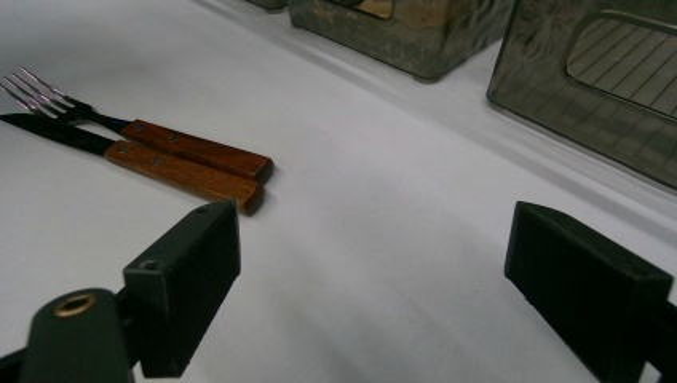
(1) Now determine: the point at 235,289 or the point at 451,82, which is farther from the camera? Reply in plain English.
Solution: Farther: the point at 451,82
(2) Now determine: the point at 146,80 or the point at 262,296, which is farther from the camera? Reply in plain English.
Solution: The point at 146,80 is the farther one.
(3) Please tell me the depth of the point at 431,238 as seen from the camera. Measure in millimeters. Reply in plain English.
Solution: Roughly 147 mm from the viewpoint.
